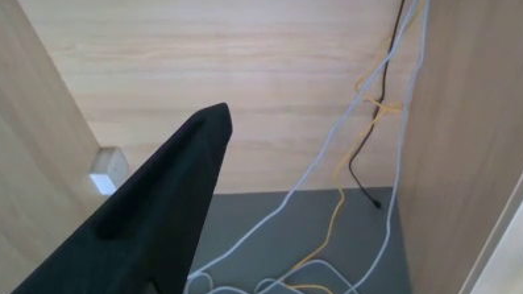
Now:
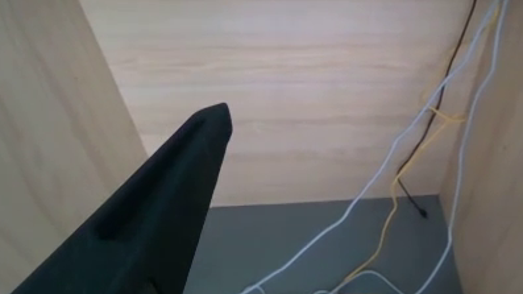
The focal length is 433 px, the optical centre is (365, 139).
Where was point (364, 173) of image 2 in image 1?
[317, 163]
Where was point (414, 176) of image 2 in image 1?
[366, 167]
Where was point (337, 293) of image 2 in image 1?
[284, 281]
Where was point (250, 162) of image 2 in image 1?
hidden
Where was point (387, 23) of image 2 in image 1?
[320, 12]
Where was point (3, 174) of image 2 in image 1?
out of view
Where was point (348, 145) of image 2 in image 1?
[297, 135]
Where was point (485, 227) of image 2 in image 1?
[423, 217]
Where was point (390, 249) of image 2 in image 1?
[341, 240]
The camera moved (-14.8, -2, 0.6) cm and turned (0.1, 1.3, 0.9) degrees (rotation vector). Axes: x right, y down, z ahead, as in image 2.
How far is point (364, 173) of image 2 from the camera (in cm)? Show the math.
Match in image 1: (317, 163)
Lens distortion: small
Without the rotation = (317, 163) rotated by (-0.1, -1.3, -0.9) degrees = (307, 165)
Disparity in x = 307 - 364 = -57 px
Pixels from centre = 307 - 365 = -58 px
Depth = (focal length * move right - pixels from centre * move ahead) / disparity = (433 * (-14.8) - (-58) * 0.6) / (-57) = (-6408.4 - (-34.8)) / (-57) = -6373.6 / (-57) = 111.8 cm
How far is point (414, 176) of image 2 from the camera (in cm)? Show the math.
Match in image 1: (366, 167)
Lens distortion: small
Without the rotation = (366, 167) rotated by (-0.1, -1.3, -0.9) degrees = (357, 168)
Disparity in x = 357 - 414 = -57 px
Pixels from centre = 357 - 365 = -8 px
Depth = (focal length * move right - pixels from centre * move ahead) / disparity = (433 * (-14.8) - (-8) * 0.6) / (-57) = (-6408.4 - (-4.8)) / (-57) = -6403.6 / (-57) = 112.3 cm
